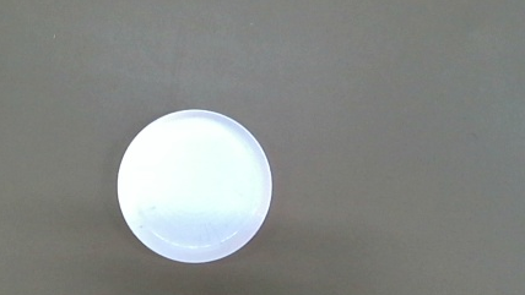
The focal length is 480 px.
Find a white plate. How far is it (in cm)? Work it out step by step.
Pixel: (195, 187)
Edges: (118, 186), (271, 186)
Size in pixels = 271 - 118 = 153 px
Physical size ≈ 18.4 cm
Depth = focal length × physical size / size in pixels = 480 × 18.4 / 153 = 57.7 cm
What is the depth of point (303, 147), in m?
0.58
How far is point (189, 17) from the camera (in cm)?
57.4
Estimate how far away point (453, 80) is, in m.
0.58
